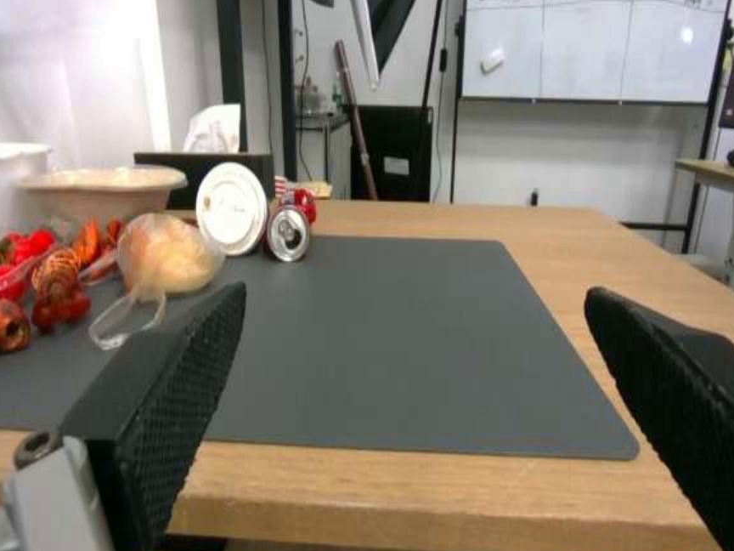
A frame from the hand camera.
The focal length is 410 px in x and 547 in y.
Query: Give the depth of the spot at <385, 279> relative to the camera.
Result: 467 millimeters
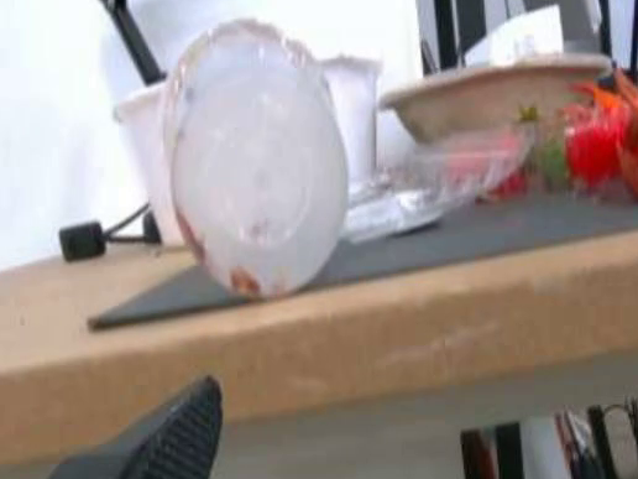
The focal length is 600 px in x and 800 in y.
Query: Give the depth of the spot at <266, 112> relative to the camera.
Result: 193 millimeters
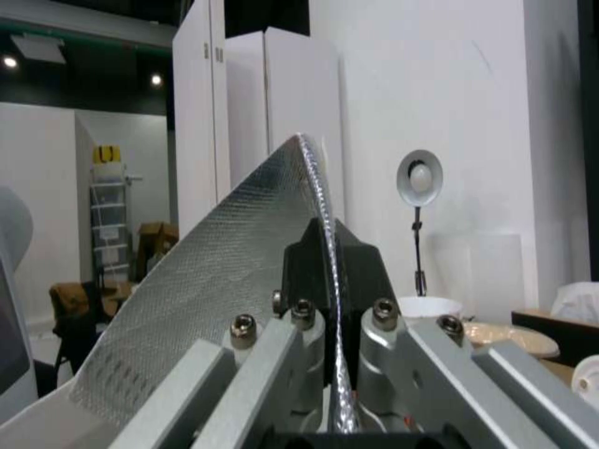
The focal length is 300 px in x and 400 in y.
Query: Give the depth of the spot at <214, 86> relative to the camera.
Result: 1163 millimeters
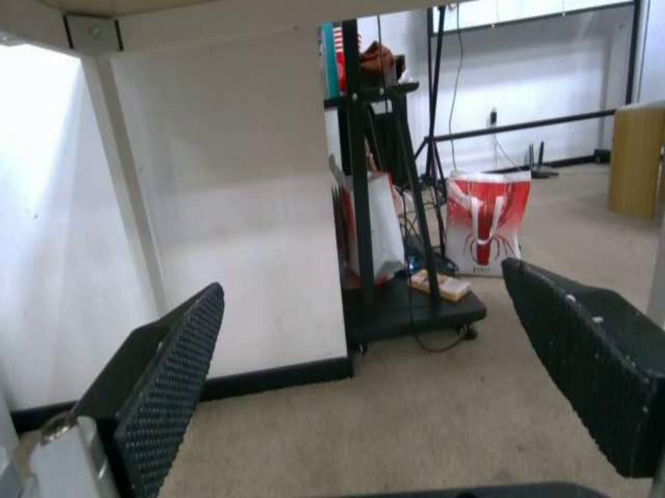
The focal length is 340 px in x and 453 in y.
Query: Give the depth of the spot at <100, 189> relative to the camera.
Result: 793 millimeters
